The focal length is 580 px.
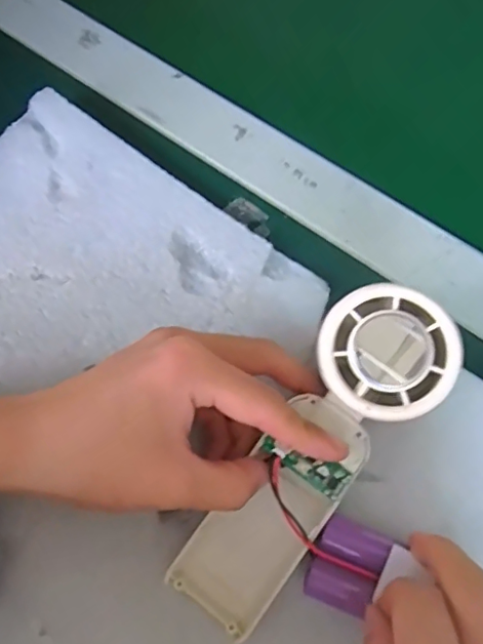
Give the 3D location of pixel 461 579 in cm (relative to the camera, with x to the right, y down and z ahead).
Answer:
(7.7, 9.0, 21.1)

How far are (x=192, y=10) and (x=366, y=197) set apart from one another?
0.476 m

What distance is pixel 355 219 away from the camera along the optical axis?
326 millimetres

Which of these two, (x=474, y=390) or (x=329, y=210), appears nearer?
(x=474, y=390)

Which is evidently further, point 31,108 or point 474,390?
point 31,108

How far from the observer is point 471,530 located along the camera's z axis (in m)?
0.267

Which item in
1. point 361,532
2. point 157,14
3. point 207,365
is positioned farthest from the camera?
point 157,14

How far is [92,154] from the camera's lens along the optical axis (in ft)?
1.073

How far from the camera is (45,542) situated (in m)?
0.267

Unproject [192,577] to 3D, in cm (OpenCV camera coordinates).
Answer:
(-2.2, 11.4, 26.0)

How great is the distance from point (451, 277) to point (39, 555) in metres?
0.250

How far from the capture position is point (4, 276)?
0.310m

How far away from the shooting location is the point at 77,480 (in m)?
0.223

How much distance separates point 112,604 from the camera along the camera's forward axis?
0.859 feet

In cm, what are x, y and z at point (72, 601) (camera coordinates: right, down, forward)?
(-7.6, 12.5, 26.1)

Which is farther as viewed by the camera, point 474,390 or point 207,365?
point 474,390

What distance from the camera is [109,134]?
1.080ft

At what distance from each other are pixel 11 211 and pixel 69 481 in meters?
0.169

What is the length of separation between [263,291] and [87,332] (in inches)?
3.74

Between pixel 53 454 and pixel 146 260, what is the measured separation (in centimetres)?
12.4

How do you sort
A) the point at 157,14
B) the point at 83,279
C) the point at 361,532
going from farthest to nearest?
the point at 157,14 > the point at 83,279 > the point at 361,532

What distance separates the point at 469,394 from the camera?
0.924ft

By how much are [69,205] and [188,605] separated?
214 millimetres
